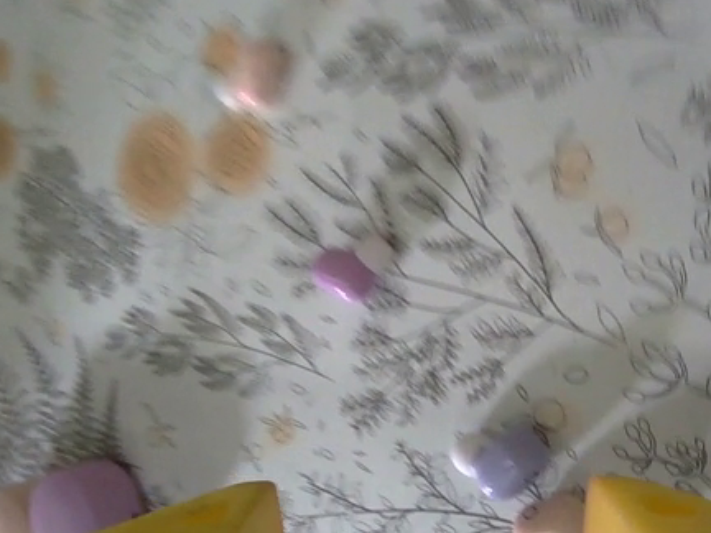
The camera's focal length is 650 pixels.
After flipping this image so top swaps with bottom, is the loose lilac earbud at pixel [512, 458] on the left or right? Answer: right
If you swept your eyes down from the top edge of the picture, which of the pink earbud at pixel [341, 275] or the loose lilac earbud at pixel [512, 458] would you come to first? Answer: the pink earbud
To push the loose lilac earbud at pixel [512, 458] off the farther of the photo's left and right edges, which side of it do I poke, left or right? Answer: right
